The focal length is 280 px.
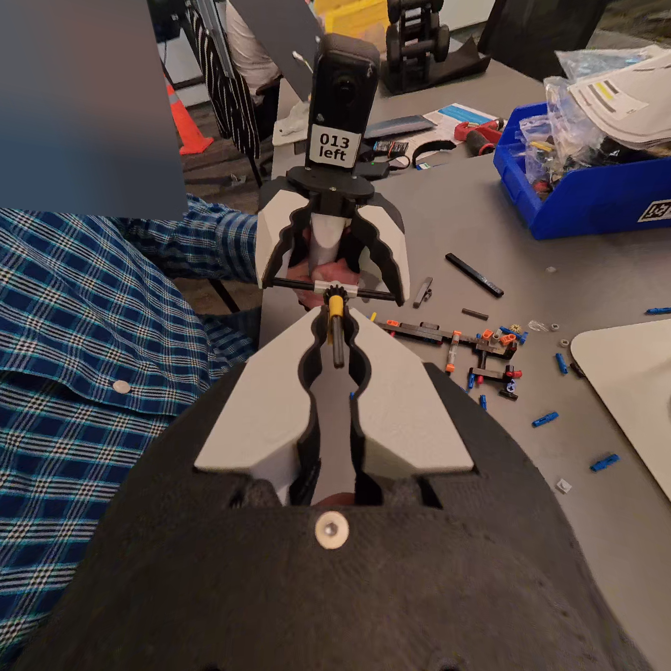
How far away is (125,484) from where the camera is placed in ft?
0.198

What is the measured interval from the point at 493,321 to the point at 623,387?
13.0 cm

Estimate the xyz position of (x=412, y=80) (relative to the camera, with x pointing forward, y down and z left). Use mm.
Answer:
(919, -834, -253)

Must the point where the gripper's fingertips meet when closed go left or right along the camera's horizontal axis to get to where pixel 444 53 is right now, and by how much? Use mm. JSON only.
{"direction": "right", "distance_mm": 323}

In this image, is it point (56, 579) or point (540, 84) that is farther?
point (540, 84)

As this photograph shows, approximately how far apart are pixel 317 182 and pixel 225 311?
139.6 centimetres

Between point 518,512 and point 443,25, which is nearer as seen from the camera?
point 518,512

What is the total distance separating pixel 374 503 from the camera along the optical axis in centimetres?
25.5

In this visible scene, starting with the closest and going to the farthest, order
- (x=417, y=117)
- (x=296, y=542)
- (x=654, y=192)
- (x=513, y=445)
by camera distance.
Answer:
(x=296, y=542) → (x=513, y=445) → (x=654, y=192) → (x=417, y=117)

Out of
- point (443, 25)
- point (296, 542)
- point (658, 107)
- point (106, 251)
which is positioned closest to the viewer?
point (296, 542)

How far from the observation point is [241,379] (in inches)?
3.43

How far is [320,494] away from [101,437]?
0.601ft

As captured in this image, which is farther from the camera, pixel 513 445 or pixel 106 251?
pixel 106 251

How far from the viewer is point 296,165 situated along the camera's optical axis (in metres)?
0.758

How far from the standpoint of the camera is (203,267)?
0.345 m

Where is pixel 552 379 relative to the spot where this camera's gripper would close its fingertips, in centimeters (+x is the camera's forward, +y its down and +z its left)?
(13.8, 6.1, -22.4)

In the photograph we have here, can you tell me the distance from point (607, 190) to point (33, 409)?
56.5 cm

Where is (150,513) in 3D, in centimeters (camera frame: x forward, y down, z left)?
(5.5, 3.5, 3.6)

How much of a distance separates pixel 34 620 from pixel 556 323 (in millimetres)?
476

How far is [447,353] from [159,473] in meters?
0.318

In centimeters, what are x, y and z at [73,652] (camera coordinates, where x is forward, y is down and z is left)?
(3.7, 4.2, 3.5)

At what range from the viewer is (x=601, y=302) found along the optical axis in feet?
1.085

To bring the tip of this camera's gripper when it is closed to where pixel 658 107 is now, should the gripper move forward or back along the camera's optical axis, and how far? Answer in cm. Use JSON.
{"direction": "forward", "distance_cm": 10.9}

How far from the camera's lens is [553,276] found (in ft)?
1.199

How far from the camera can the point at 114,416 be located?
0.628 feet

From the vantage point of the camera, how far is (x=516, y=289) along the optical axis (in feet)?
1.198

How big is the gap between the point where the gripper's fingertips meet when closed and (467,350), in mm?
236
